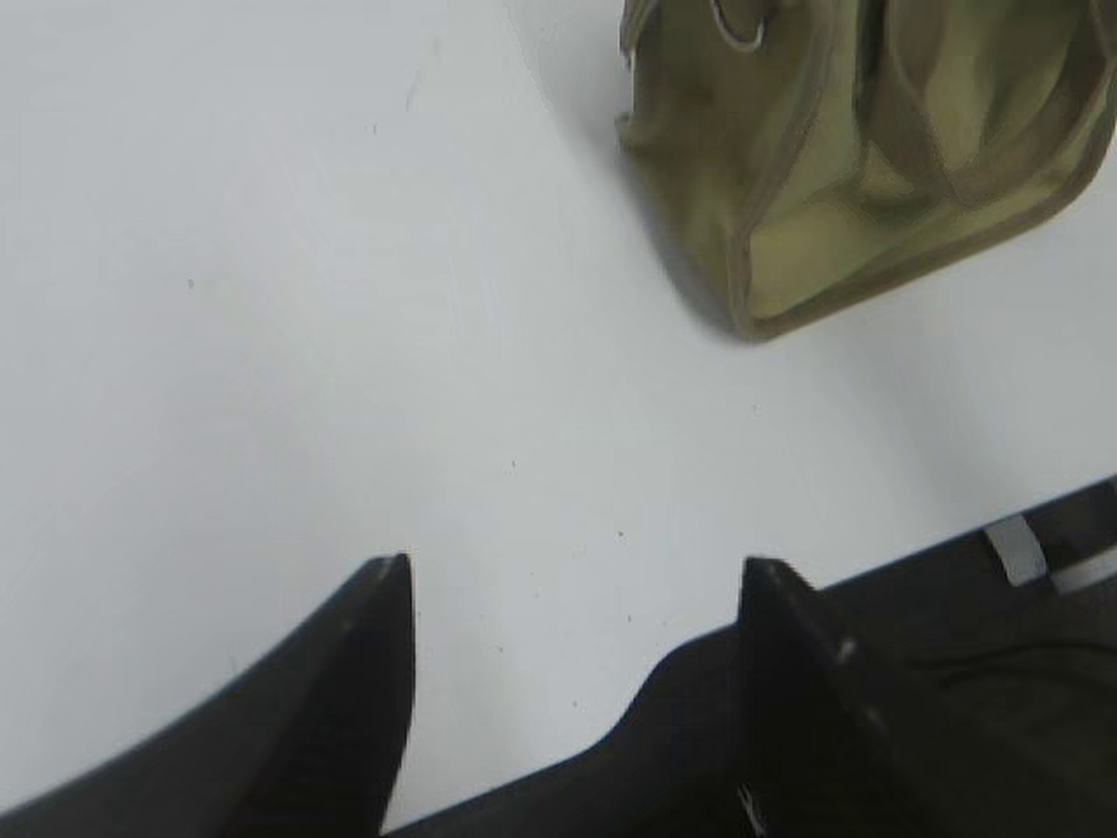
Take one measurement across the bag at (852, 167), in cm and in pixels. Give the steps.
Actual size ≈ 22.9 cm
Opposite edges: (636, 167), (1096, 167)
Apparent size = 1096 - 636 = 460 px
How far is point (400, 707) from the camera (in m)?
0.112
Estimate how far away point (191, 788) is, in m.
0.067
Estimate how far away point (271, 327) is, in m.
0.412
